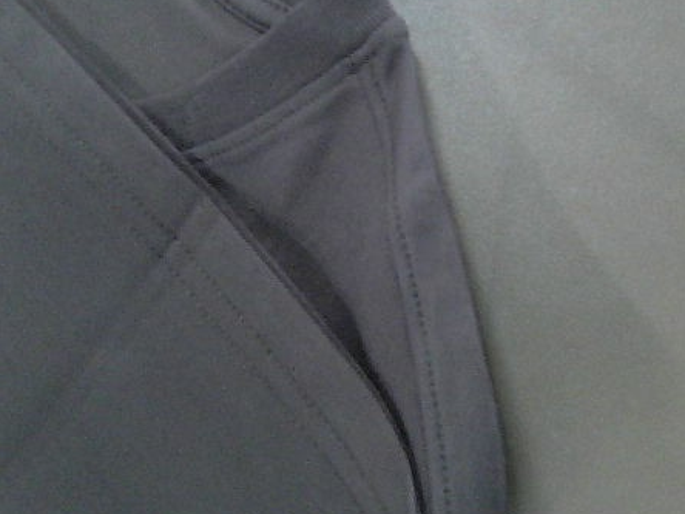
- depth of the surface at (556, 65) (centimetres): 17
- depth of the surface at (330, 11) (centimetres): 18
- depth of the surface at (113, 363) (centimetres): 19
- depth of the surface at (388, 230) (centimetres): 18
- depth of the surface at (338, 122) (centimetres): 18
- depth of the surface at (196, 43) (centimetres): 19
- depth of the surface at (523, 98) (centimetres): 17
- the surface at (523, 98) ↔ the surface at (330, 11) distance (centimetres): 5
